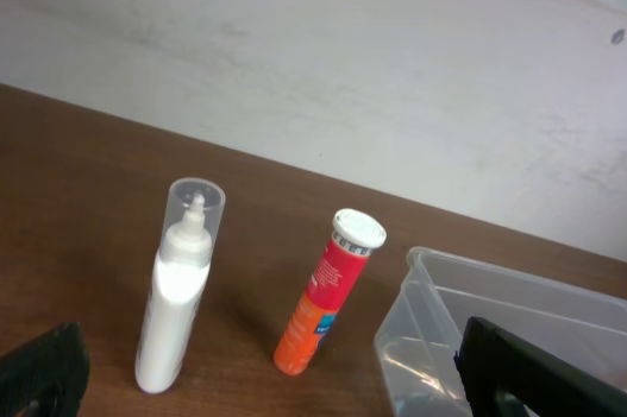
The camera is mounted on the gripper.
Can you see whether the white bottle or the container at pixel [589, 327] is farther from the camera? Format: JSON
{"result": "container"}
Set the gripper width for the white bottle: how wide is it in metres? Format: JSON
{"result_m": 0.026}
